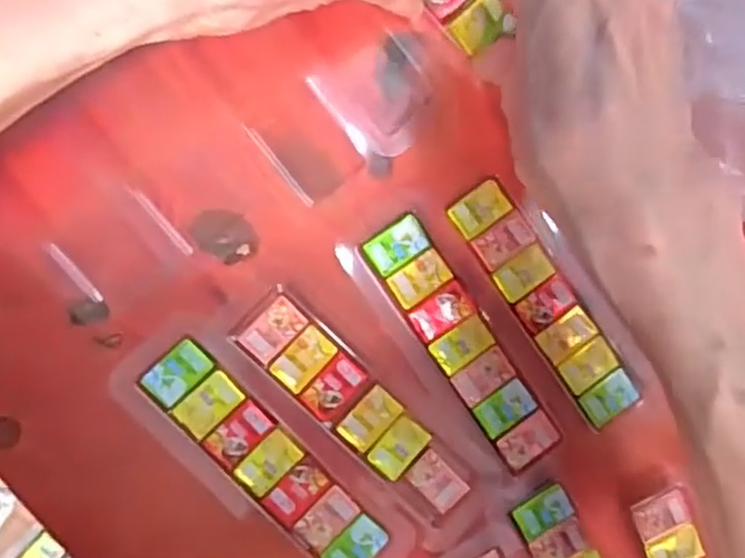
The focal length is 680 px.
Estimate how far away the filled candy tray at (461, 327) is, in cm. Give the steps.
Opposite edges: (373, 234), (540, 457)
Physical size ≈ 11.9 cm
Size in pixels = sqrt((540 - 373)^2 + (457 - 234)^2) = 279 px
Depth = focal length * physical size / size in pixels = 680 * 11.9 / 279 = 29.0 cm
